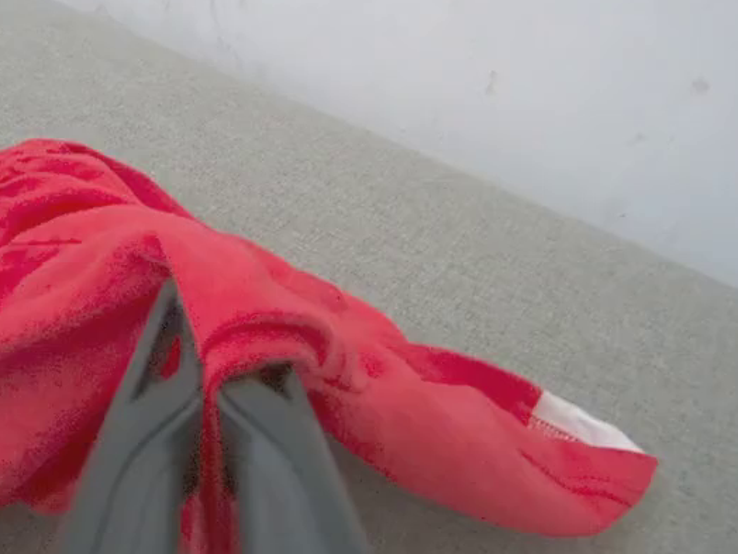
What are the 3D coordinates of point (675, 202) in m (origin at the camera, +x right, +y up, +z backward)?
(0.202, 0.051, -0.517)

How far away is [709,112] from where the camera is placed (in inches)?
18.78

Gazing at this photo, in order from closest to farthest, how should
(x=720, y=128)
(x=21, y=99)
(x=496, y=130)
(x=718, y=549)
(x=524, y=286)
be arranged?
(x=718, y=549)
(x=524, y=286)
(x=21, y=99)
(x=720, y=128)
(x=496, y=130)

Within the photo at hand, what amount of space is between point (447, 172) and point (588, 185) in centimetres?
17.6

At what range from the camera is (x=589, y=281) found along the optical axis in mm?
349

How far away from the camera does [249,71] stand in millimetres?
639

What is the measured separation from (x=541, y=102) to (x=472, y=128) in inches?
2.22

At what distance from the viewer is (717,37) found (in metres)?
0.45

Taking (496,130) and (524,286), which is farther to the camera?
(496,130)

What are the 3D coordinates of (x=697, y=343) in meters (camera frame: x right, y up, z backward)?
(0.137, -0.028, -0.330)

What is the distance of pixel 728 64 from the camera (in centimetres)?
45.8

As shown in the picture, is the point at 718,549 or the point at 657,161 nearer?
the point at 718,549

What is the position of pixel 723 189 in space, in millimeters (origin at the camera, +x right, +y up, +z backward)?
(224, 57, -499)

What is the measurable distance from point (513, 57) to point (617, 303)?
0.24m

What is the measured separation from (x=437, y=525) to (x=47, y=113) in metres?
0.31

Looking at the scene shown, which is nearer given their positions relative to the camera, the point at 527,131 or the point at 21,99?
the point at 21,99

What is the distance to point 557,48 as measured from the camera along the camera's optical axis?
49.9 centimetres

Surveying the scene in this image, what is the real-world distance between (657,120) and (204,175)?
307 mm

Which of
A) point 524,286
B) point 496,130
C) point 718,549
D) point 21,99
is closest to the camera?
point 718,549

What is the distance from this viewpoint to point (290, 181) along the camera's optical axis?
36.7 cm

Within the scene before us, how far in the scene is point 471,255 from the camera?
34.6cm

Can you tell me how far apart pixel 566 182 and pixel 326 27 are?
0.740 ft

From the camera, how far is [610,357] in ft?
1.02
